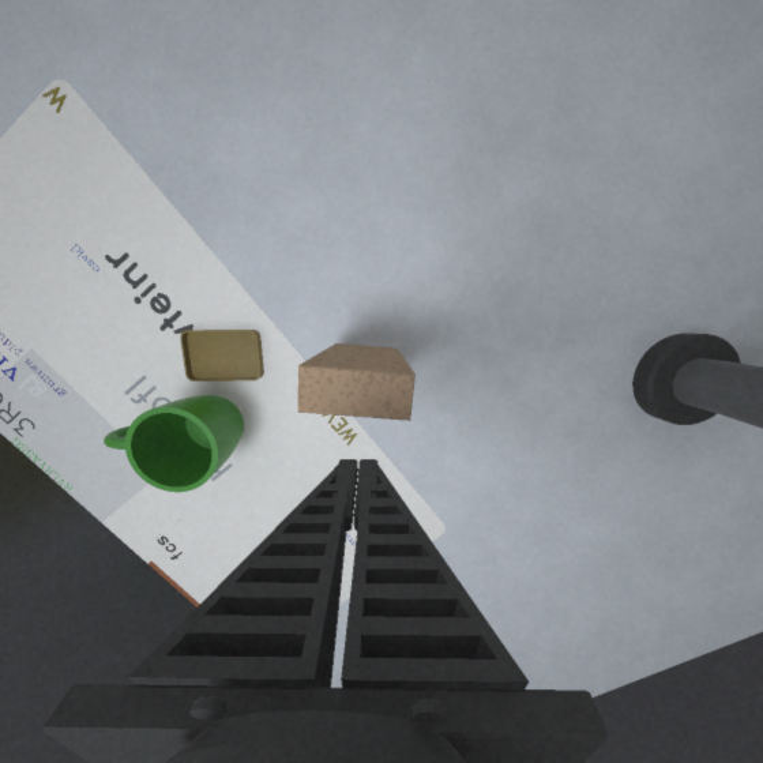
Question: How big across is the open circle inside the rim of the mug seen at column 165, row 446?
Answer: 6.5 cm.

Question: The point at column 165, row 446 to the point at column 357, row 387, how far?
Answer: 23.2 cm.

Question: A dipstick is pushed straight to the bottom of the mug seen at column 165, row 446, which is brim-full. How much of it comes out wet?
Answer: 6.2 cm.

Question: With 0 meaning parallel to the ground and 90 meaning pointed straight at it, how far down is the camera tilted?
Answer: 78°.

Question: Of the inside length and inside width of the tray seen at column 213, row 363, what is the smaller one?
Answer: 4.6 cm.

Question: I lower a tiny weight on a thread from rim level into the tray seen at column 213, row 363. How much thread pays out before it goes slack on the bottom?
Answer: 0.8 cm.

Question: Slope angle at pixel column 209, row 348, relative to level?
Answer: 0°.

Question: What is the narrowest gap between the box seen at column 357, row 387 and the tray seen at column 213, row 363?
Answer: 7.0 cm.

